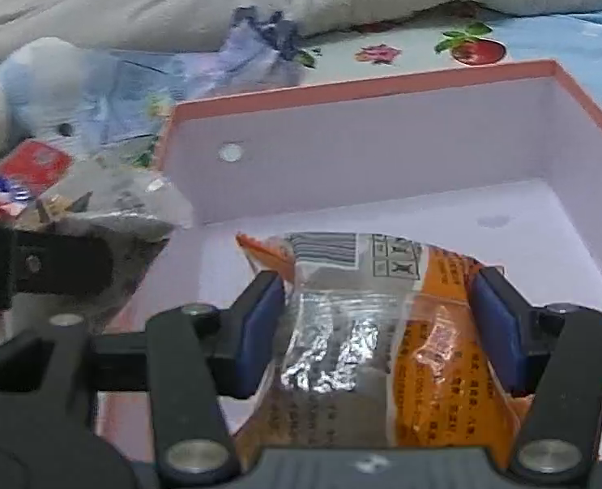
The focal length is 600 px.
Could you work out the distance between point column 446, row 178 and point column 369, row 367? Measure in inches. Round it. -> 16 in.
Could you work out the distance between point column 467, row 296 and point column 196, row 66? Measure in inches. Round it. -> 24 in.
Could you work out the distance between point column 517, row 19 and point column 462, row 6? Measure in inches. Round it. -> 3 in.
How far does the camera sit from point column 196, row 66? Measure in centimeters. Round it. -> 67 cm.
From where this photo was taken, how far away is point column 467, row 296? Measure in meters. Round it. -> 0.13 m.
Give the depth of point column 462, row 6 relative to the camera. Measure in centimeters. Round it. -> 78 cm.
